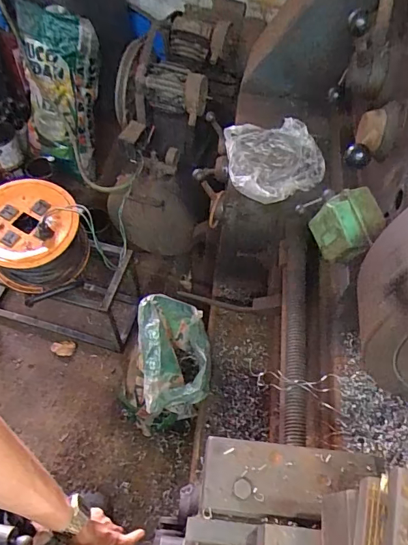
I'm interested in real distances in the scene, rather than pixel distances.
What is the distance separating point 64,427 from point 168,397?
54.5 cm

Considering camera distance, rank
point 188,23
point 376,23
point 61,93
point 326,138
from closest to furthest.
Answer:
point 376,23, point 326,138, point 188,23, point 61,93

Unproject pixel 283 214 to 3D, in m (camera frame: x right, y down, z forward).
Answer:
(0.168, -0.121, 0.924)

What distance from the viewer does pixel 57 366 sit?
58.28 inches

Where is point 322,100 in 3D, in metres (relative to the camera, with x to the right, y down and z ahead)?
(0.272, -0.389, 1.016)

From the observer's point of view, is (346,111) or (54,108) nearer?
(346,111)

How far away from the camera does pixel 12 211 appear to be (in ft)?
3.95

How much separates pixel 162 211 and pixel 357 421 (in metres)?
0.85

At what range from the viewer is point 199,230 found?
134.5 cm

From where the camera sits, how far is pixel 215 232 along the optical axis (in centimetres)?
133.6

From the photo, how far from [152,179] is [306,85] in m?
0.53

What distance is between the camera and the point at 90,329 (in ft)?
5.00

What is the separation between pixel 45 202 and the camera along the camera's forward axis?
1.20 m

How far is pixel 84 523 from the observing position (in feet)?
1.77

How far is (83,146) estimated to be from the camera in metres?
1.72

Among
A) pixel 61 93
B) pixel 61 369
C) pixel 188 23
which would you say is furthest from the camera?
pixel 61 93

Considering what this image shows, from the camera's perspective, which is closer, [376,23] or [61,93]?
[376,23]

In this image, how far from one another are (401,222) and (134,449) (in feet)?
3.81

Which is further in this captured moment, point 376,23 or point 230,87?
point 230,87

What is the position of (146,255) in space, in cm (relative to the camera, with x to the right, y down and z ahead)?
(-21.7, -6.2, 165.9)

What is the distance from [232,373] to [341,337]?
36.7 centimetres

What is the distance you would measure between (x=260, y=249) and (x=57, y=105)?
3.538 feet

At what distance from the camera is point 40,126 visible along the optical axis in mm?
1720
